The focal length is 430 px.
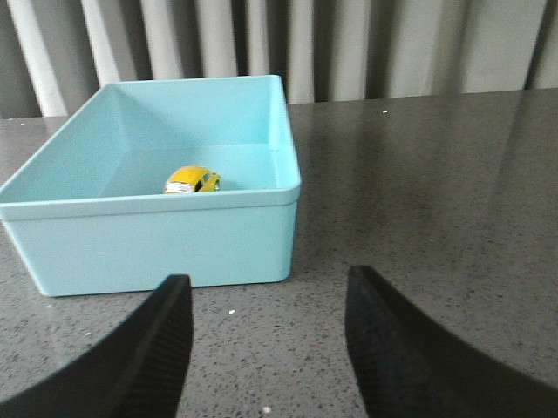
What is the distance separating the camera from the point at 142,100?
1.926ft

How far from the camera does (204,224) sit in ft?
1.08

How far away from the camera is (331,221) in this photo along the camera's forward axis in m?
0.46

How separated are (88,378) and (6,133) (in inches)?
29.84

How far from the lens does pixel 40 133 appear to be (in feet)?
2.27

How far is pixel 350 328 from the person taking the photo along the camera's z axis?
114 mm

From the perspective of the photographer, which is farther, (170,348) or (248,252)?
(248,252)

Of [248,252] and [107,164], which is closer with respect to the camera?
[248,252]

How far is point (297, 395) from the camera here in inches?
11.21

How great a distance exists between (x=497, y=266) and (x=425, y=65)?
0.47m

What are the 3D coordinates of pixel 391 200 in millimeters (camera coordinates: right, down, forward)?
(127, 12, 487)

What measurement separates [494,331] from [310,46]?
53.9 cm

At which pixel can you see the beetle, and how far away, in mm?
(192, 179), 461 mm

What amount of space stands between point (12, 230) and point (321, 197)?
12.02 inches

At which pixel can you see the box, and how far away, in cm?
(174, 244), 34.0 cm

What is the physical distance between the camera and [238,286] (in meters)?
0.37

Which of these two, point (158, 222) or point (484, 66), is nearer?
point (158, 222)

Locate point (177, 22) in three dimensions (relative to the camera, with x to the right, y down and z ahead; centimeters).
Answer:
(-16.6, -27.2, 69.7)

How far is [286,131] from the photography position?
1.368 ft
